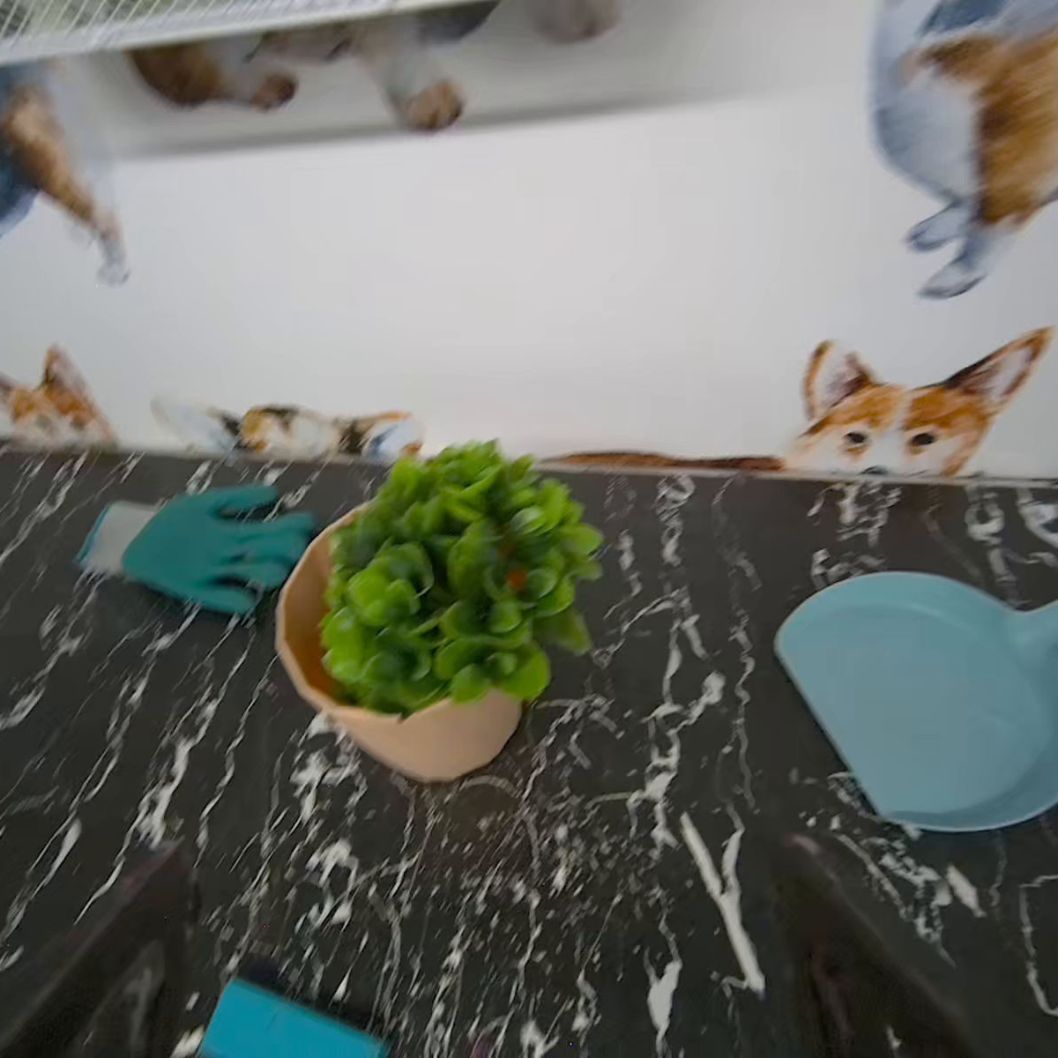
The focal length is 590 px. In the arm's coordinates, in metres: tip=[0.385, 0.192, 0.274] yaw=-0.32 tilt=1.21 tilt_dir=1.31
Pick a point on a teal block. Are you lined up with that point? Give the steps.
Teal block: at (283, 1022)
Where the gripper would land if lowered vertically: (570, 1039)
Gap right in the image ≈ -0.143 m
Gap up in the image ≈ 0.005 m
Image right, in the arm's axes = (cos(yaw), sin(yaw)) = (cos(-0.32), sin(-0.32)) = (0.949, -0.315)
Image up, in the arm's axes = (-sin(yaw), cos(yaw)) = (0.315, 0.949)
Move = gap right × image right + gap up × image up = -0.143 × (0.949, -0.315) + 0.005 × (0.315, 0.949) = (-0.134, 0.050) m
New position = tip + move = (0.385, 0.192) + (-0.134, 0.050) = (0.251, 0.242) m
Distance to move = √((-0.134)² + 0.050²) = 0.143 m
Lined up (within 0.02 m)? 0.143 ≥ 0.02, so no
